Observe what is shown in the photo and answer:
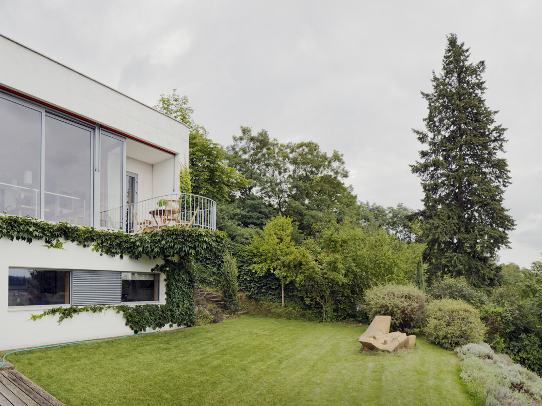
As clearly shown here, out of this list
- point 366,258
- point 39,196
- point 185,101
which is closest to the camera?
point 39,196

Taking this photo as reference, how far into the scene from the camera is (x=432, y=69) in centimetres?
2419

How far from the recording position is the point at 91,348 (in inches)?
299

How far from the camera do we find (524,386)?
22.4 feet

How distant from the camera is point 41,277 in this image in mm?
7873

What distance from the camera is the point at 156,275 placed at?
10745mm

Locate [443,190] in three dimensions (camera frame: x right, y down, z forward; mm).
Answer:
(10969, -775, 22596)

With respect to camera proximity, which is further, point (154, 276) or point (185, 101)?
point (185, 101)

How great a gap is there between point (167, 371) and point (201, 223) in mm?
5047

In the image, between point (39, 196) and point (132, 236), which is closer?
point (39, 196)

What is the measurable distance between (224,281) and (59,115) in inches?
374

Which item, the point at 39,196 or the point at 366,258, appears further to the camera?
the point at 366,258

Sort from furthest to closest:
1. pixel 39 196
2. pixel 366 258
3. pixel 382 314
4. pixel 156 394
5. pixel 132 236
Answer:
pixel 366 258
pixel 382 314
pixel 132 236
pixel 39 196
pixel 156 394

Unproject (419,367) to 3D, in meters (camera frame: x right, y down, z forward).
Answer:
(3.27, 3.63, 7.79)

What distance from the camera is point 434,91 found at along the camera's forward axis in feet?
78.5

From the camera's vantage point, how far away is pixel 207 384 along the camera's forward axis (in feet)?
19.4

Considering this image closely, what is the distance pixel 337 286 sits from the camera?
15.5 meters

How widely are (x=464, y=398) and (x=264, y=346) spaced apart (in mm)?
4910

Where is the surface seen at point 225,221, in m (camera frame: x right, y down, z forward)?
(-2.65, 1.08, 20.18)

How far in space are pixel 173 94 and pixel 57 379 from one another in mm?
19764

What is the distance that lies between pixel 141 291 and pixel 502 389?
891cm

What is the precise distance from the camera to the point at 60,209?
8.58 metres

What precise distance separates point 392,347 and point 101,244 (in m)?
8.00
